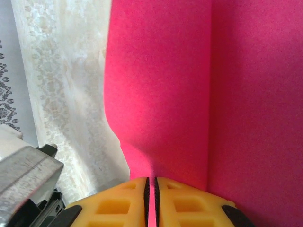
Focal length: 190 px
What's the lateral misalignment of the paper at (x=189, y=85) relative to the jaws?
1.4 cm right
